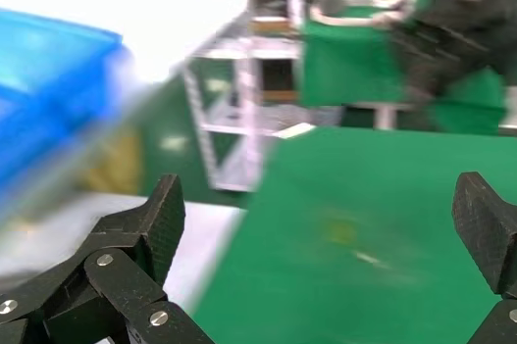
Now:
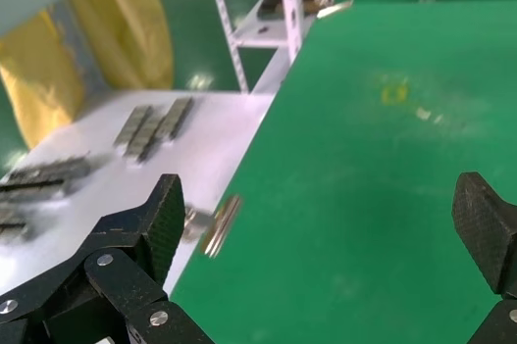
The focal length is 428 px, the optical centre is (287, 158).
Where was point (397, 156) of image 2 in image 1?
[340, 306]
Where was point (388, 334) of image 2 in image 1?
out of view
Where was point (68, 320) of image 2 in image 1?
on the gripper
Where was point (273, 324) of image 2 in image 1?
out of view
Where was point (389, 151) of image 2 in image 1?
[334, 300]
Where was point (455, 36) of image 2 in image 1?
[401, 172]
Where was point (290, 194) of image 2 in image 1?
out of view
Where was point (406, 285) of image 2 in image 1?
out of view
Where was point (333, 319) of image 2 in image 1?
out of view
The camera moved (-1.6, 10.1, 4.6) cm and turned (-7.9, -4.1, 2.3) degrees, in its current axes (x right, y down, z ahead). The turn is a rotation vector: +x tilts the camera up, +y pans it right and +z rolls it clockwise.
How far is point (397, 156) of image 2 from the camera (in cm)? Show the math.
In image 1: (340, 306)
Lens distortion: small
Without the rotation = (340, 306) rotated by (7.9, 4.1, -2.3) degrees = (374, 241)
Disparity in y = 241 − 156 = 85 px
Pixels from centre = 241 − 158 = 83 px
Depth = (focal length × move down − pixels from centre × move ahead) / disparity = (428 × 10.1 − 83 × 4.6) / 85 = (4322.8 − 381.8) / 85 = 3941 / 85 = 46.4 cm
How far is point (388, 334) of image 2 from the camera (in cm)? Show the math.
In image 1: out of view, so can't triangulate
Depth by eye ≈ 31.3 cm
